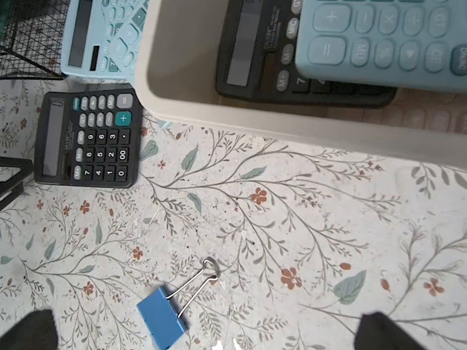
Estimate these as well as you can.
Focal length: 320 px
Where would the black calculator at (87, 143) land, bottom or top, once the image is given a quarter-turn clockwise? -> Top.
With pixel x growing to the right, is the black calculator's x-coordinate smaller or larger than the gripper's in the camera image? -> Smaller.
